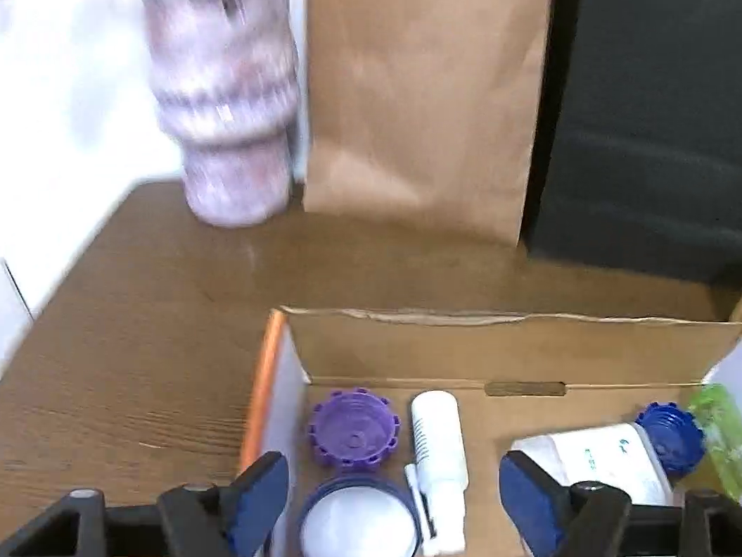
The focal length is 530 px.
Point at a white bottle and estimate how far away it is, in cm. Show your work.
Pixel: (439, 446)
Edges: (416, 475), (466, 468)
Apparent size = √((466 - 416)² + (475 - 468)²) = 50 px
True size ≈ 2.8 cm
Distance from the camera = focal length · true size / apparent size = 530 · 2.8 / 50 = 29.7 cm
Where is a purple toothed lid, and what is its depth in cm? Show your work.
Pixel: (353, 429)
Edges: (306, 429), (398, 429)
Apparent size = 398 - 306 = 92 px
True size ≈ 5.3 cm
Distance from the camera = focal length · true size / apparent size = 530 · 5.3 / 92 = 30.5 cm
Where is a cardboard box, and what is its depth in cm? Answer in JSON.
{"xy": [536, 372], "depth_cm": 34.9}
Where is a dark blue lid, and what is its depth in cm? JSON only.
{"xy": [673, 433], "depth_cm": 30.7}
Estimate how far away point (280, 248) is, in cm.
45.3
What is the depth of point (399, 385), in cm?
34.8
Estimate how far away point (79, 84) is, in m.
0.47
